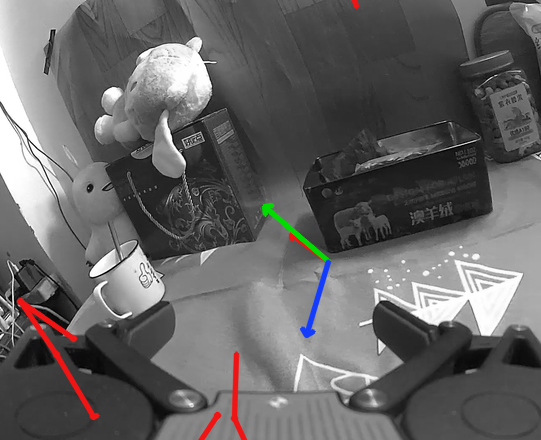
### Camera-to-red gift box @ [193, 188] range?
Roughly 0.440 meters.

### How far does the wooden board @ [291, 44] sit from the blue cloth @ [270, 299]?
Roughly 0.364 meters.

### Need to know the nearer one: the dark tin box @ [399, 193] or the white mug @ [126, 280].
The dark tin box.

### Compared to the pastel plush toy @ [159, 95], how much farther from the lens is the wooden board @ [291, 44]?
Roughly 0.056 meters.

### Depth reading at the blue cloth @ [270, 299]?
Roughly 0.311 meters.

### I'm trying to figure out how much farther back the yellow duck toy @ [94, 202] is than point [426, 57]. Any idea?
Roughly 0.094 meters.

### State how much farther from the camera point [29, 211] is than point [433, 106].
Roughly 0.136 meters.

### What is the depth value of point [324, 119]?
Roughly 0.472 meters.

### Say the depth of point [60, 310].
Roughly 0.588 meters.

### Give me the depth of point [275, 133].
Roughly 0.498 meters.

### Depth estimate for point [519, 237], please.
Roughly 0.222 meters.

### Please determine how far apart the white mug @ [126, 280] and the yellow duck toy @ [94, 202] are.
Roughly 0.194 meters.

